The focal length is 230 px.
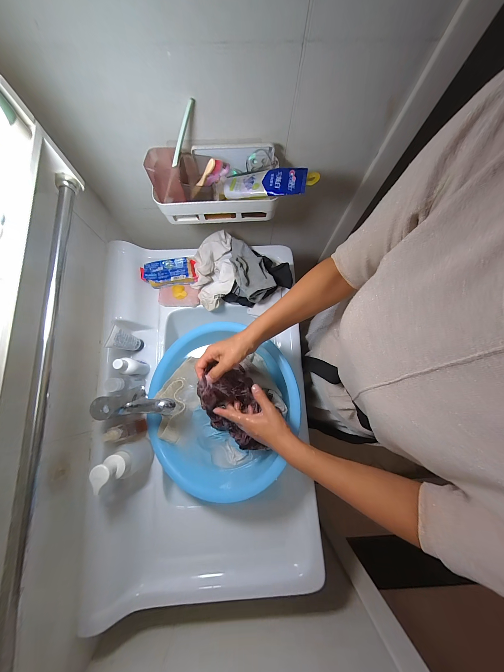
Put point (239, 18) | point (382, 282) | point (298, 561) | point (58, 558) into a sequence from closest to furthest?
point (382, 282)
point (239, 18)
point (58, 558)
point (298, 561)

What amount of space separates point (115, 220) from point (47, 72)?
0.288 m

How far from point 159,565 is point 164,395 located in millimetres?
362

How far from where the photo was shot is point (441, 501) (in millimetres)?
285

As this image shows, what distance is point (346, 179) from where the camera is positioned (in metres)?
0.572

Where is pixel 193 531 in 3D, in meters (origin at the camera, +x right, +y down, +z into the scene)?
(-0.135, 0.453, 0.536)

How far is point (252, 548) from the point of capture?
0.525 m

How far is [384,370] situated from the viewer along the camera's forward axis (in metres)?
0.248

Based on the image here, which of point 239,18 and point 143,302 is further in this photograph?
point 143,302

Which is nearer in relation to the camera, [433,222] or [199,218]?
[433,222]

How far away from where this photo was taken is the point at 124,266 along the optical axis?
61.6 centimetres

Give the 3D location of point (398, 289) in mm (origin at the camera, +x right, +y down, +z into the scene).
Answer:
(148, -47, 233)

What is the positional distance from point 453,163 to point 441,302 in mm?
113

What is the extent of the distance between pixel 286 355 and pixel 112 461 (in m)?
0.443

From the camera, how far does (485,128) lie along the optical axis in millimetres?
169

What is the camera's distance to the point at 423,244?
0.693ft

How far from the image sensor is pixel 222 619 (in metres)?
0.541

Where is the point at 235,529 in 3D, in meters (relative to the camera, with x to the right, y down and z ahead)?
(-0.039, 0.454, 0.541)

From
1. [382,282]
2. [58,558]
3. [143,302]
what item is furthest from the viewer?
[143,302]

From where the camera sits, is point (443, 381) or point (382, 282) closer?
point (443, 381)

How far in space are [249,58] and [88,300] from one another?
0.565 metres

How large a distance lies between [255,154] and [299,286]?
30.0 centimetres

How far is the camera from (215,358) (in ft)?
1.378
